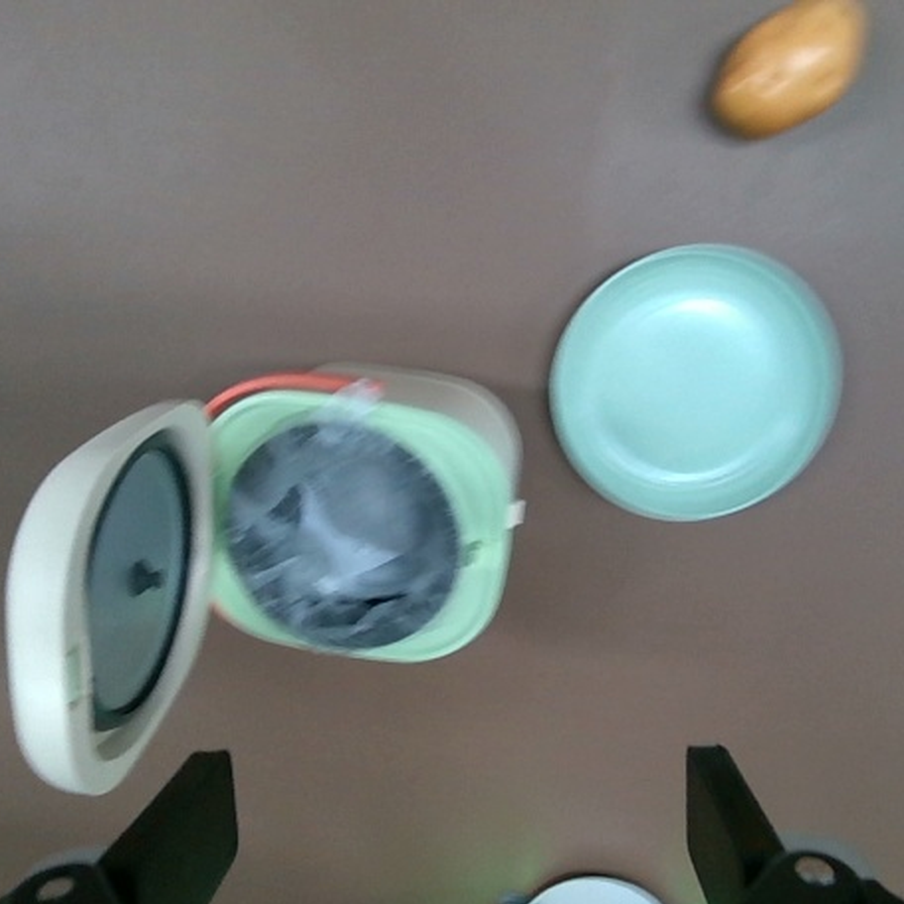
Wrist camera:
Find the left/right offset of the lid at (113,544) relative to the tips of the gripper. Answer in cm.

left: 17.6 centimetres

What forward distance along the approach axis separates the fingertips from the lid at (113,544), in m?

0.194 metres

